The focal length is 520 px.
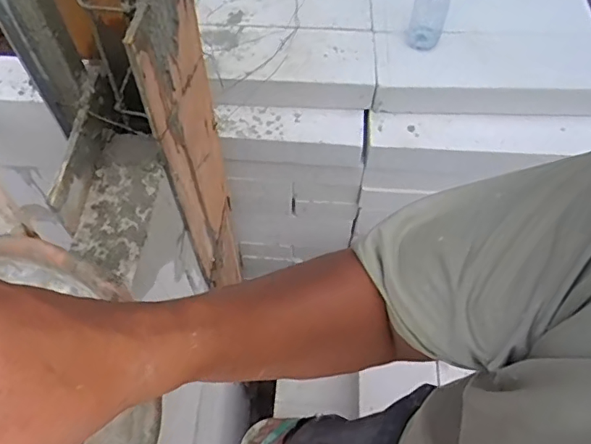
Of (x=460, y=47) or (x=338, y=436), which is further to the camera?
(x=460, y=47)

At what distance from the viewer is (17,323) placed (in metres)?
0.224

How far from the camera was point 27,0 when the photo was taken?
628 mm

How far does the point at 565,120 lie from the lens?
54.16 inches

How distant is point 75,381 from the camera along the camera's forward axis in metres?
0.227

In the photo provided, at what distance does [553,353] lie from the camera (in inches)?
9.79

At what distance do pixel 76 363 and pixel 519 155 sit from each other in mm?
1304

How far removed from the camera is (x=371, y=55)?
1.344m

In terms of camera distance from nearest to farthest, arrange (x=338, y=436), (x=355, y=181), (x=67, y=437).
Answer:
1. (x=67, y=437)
2. (x=338, y=436)
3. (x=355, y=181)

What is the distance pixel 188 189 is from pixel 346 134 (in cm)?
55.1

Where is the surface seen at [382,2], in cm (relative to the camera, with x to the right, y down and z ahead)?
(23.9, -60.2, 142.4)

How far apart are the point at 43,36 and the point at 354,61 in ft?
2.701

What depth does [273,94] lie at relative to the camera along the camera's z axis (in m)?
1.355

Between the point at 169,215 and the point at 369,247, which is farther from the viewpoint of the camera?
the point at 169,215

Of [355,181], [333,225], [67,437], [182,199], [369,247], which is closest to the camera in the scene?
[67,437]

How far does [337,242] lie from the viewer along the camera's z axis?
5.710ft

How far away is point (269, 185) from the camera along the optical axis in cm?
152.5

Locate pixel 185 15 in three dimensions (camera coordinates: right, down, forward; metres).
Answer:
(-0.164, -0.308, 0.767)

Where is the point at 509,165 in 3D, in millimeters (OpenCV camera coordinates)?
(552, -146, 1369)

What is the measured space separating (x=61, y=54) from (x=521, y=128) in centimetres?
112.5

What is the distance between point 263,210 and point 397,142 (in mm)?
504

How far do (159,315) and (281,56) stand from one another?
1.164 metres
